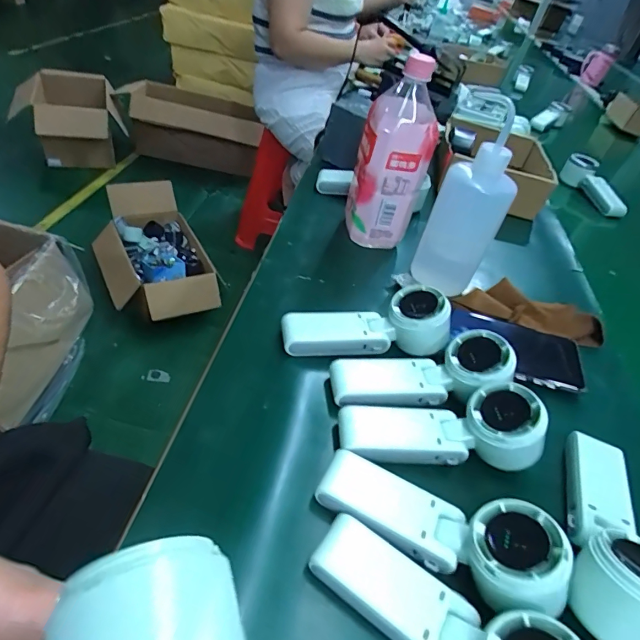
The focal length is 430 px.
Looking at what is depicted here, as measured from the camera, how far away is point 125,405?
44.26 inches

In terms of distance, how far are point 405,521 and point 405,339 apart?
6.90 inches

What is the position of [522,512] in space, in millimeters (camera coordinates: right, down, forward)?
(131, 125, 280)

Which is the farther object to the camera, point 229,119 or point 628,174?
point 229,119

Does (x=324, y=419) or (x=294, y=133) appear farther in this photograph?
(x=294, y=133)

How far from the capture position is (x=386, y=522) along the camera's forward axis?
294mm

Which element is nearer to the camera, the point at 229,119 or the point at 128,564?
the point at 128,564

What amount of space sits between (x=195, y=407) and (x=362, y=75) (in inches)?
40.67

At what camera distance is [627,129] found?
4.214 ft

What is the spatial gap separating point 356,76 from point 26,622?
1.235 m

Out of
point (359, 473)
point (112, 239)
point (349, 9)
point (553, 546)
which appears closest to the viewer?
point (553, 546)

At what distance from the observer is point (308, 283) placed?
0.499 meters

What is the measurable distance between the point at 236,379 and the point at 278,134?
3.782ft

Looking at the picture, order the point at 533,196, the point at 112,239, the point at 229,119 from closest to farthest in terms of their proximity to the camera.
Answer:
the point at 533,196 < the point at 112,239 < the point at 229,119

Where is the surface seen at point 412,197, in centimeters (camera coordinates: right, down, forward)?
(11.2, -14.8, 52.2)

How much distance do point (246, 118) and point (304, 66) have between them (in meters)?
0.807

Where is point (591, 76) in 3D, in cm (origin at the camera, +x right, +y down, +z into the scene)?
(107.2, -96.1, 170.0)

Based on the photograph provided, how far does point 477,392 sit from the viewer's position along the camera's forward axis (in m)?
0.360

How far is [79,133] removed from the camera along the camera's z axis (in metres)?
1.824

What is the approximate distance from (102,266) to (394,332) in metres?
1.294

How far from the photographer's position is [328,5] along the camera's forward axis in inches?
48.37

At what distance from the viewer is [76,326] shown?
1.029m

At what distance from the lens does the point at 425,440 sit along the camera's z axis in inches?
13.66
